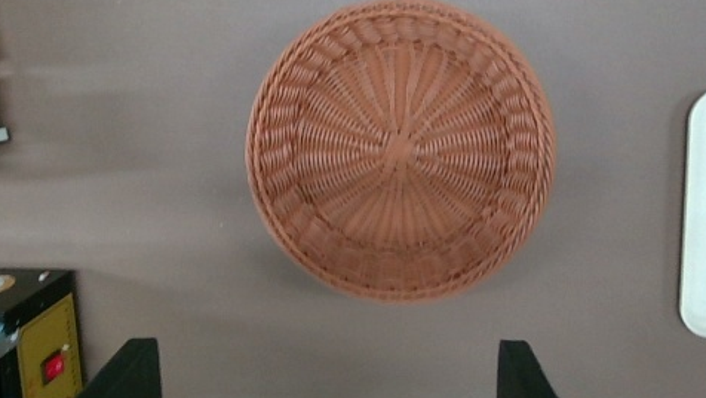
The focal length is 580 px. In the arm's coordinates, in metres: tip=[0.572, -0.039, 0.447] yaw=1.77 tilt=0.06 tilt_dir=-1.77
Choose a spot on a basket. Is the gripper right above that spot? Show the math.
Basket: at (399, 147)
Going straight down, the gripper lands at: (385, 154)
Error right in the picture ~ 0.014 m
Error up in the picture ~ 0.007 m
Picture right, in the arm's axes = (cos(yaw), sin(yaw)) = (cos(1.77), sin(1.77)) = (-0.198, 0.980)
Picture up, in the arm's axes = (-sin(yaw), cos(yaw)) = (-0.980, -0.198)
Move = error right * picture right + error up * picture up = 0.014 * (-0.198, 0.980) + 0.007 * (-0.980, -0.198) = (-0.010, 0.012) m
New position = tip + move = (0.572, -0.039) + (-0.010, 0.012) = (0.562, -0.027) m
Length of the move = sqrt((-0.010)**2 + 0.012**2) = 0.016 m
Lined up (within 0.02 m)? 0.016 < 0.02, so yes
